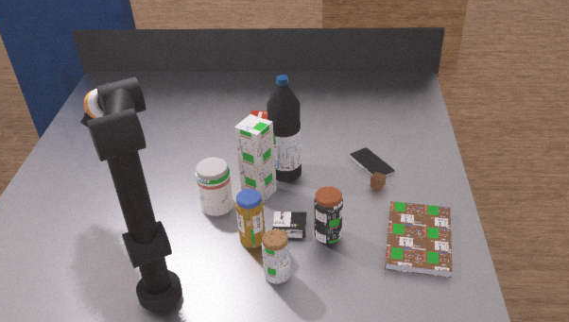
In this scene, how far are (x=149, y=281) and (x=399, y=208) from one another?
657 mm

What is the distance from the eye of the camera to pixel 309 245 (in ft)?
4.590

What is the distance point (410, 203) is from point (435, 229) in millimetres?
110

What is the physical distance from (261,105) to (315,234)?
2.185ft

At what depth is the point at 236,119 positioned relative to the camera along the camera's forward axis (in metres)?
1.872

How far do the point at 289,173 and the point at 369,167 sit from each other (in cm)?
23.5

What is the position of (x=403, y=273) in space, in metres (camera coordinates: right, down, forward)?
(0.279, 0.265, 1.317)

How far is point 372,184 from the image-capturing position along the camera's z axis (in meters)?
1.562

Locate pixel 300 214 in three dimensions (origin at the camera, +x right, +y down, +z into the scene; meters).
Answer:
(0.040, 0.139, 1.452)

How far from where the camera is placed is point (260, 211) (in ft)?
4.384

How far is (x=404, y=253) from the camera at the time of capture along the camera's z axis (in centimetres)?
133.9

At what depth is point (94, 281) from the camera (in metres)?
1.331

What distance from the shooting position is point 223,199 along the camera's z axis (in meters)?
1.467

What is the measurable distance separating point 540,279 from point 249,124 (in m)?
1.566

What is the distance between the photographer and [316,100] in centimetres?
194.9

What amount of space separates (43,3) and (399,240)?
1.894 m

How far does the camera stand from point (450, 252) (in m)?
1.336

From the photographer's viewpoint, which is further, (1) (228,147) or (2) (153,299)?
(1) (228,147)

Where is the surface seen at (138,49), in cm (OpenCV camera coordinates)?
(-54.1, -41.3, 210.5)
